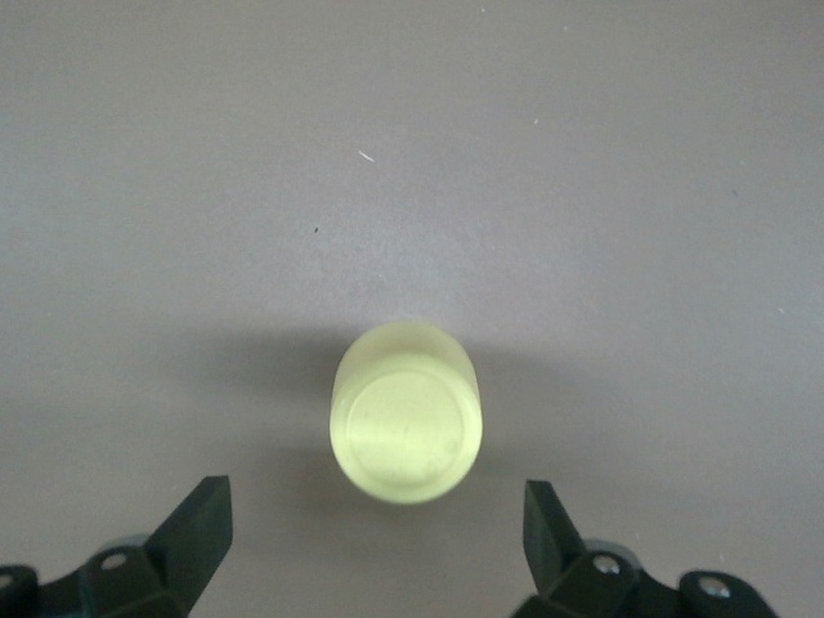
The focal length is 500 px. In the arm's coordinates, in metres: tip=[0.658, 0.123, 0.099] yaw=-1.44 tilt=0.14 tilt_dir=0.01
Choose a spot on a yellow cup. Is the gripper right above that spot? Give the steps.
Yellow cup: pixel (404, 424)
Spot straight below the gripper: (384, 473)
Gap right in the picture ≈ 0.007 m
Gap up in the picture ≈ 0.018 m
Picture right, in the arm's axes = (cos(yaw), sin(yaw)) = (cos(-1.44), sin(-1.44)) = (0.130, -0.991)
Picture up, in the arm's axes = (-sin(yaw), cos(yaw)) = (0.991, 0.130)
Move = gap right × picture right + gap up × picture up = 0.007 × (0.130, -0.991) + 0.018 × (0.991, 0.130) = (0.019, -0.005) m
New position = tip + move = (0.658, 0.123) + (0.019, -0.005) = (0.677, 0.118) m
Length of the move = √(0.019² + (-0.005)²) = 0.01965 m
Lined up (within 0.02 m)? 0.01965 < 0.02, so yes
